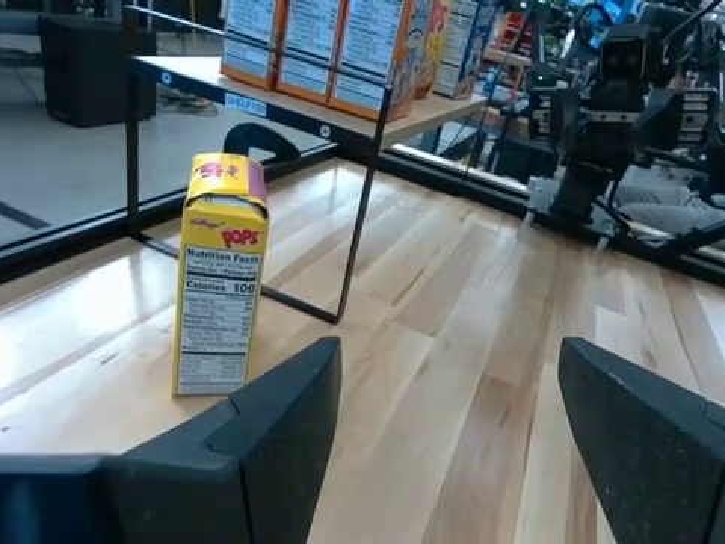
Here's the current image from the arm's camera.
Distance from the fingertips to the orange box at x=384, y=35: twenty-eight centimetres.
